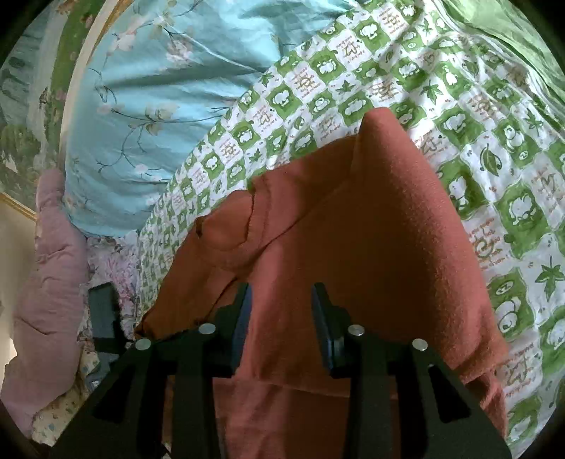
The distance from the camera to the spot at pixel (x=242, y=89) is 29.1 cm.
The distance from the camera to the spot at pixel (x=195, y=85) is 27.2 cm.
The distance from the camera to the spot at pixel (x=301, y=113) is 25.9 cm.
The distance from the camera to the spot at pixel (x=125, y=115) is 26.9 cm.
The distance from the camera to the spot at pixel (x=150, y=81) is 23.6 cm.
